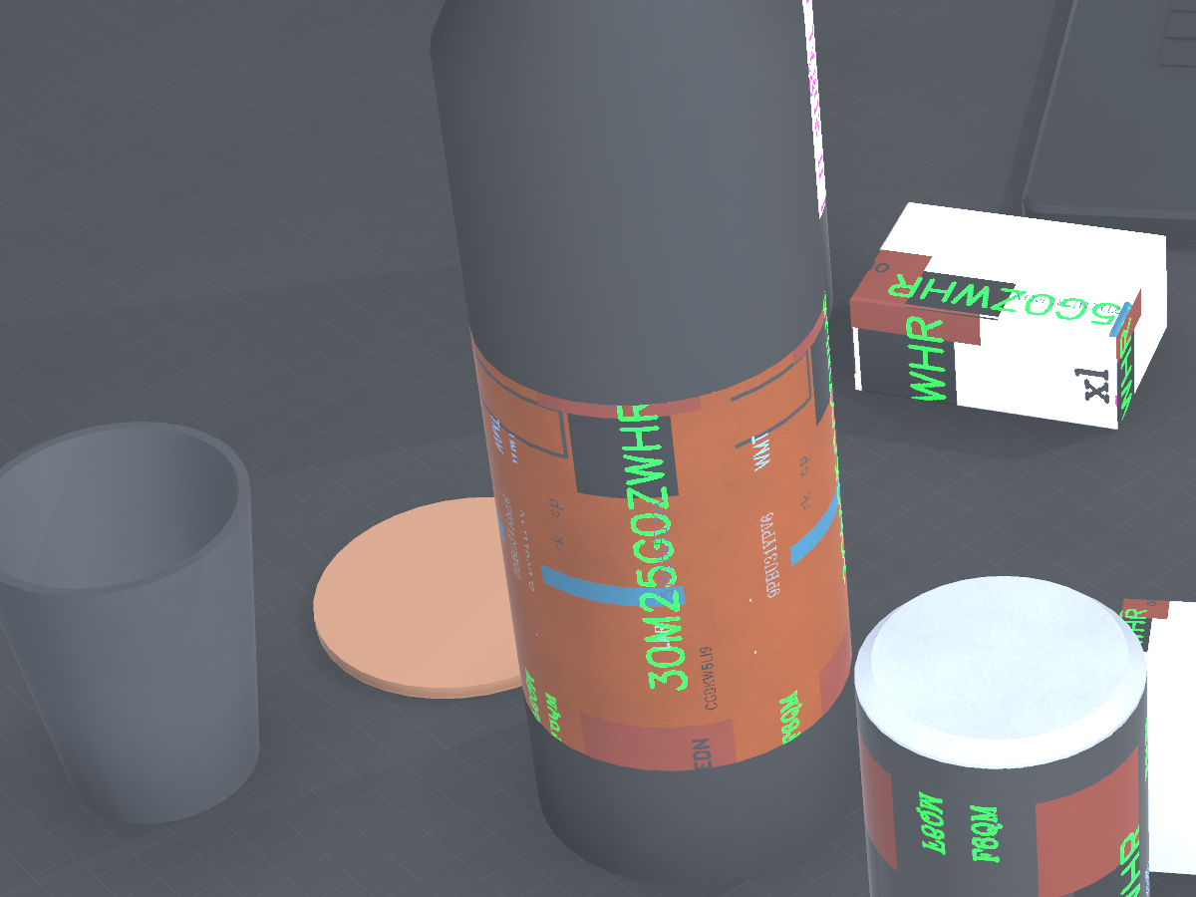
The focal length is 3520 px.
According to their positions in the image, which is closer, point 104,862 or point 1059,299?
point 104,862

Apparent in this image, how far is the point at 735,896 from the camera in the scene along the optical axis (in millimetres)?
918

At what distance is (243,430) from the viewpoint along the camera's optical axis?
1.112 m

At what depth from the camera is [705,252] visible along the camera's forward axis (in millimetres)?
811

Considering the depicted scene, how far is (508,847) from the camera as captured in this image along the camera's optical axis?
942 mm

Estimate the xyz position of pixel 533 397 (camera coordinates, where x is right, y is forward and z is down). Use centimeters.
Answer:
(-1.5, 84.3, -1.2)

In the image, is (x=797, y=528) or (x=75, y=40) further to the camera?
(x=75, y=40)

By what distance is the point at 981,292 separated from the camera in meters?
1.071

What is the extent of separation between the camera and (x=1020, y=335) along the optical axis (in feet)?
3.474

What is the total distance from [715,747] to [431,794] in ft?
0.336

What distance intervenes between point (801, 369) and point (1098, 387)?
0.232m

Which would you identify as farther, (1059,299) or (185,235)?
(185,235)

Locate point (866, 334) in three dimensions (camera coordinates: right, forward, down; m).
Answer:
(0.083, 1.081, -0.035)

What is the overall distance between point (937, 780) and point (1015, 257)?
13.20 inches

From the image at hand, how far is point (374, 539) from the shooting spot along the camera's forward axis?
41.43 inches

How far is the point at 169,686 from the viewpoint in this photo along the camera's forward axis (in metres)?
0.931

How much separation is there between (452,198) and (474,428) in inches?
10.50
